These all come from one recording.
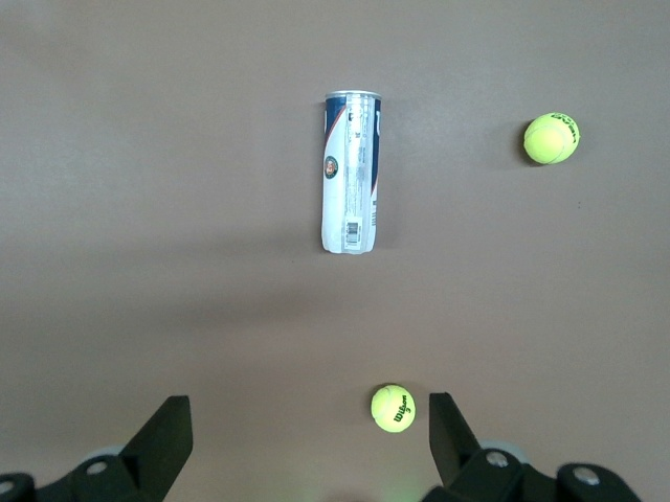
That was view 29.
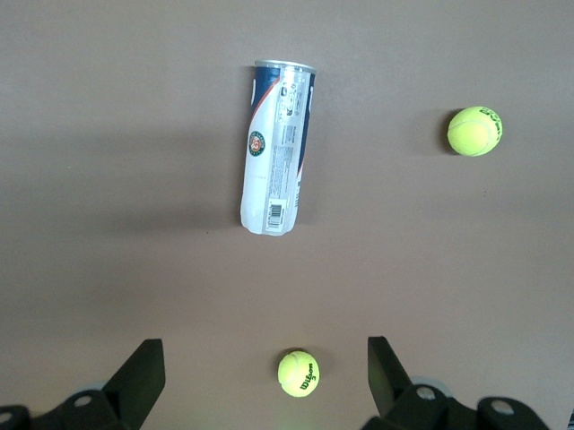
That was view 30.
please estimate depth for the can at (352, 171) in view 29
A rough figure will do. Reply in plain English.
The can at (352, 171) in view 29 sits about 21 inches away.
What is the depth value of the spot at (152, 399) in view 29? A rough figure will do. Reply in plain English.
Approximately 27 inches.
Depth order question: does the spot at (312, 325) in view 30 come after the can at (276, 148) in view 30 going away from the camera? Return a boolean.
true
